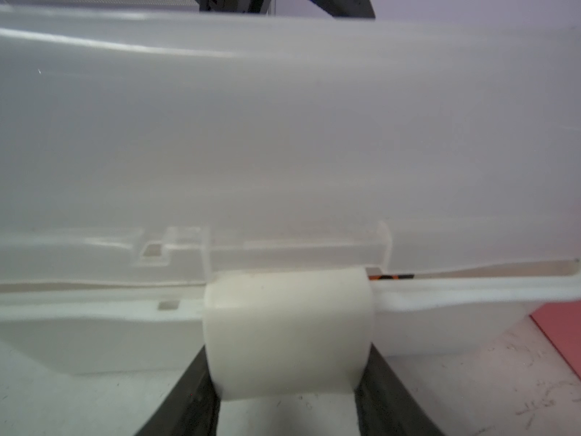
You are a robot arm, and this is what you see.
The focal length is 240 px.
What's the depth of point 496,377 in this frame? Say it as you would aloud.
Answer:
fourteen centimetres
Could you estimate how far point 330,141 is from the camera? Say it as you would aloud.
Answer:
six centimetres
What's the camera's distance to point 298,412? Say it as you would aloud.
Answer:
twelve centimetres
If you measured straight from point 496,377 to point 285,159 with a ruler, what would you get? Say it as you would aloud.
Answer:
seventeen centimetres
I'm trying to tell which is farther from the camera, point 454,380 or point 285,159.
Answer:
point 454,380
